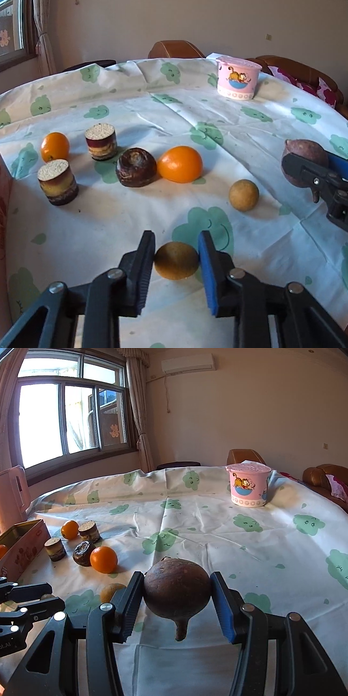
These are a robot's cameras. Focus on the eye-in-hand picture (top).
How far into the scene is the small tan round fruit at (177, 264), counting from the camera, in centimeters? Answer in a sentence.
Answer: The distance between the lens and the small tan round fruit at (177, 264) is 10.2 cm.
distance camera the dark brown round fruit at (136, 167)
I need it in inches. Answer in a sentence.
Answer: The z-distance from the camera to the dark brown round fruit at (136, 167) is 6.5 in.
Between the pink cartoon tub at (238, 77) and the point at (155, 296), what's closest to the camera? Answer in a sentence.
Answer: Of the pink cartoon tub at (238, 77) and the point at (155, 296), the shallower in depth is the point at (155, 296).
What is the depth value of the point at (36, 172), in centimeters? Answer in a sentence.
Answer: The point at (36, 172) sits 18.1 cm from the camera.
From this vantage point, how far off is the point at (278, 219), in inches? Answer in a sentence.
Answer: The distance between the lens and the point at (278, 219) is 5.9 in.
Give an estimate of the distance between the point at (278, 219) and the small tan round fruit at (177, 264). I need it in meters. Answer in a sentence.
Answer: The point at (278, 219) and the small tan round fruit at (177, 264) are 0.101 m apart.
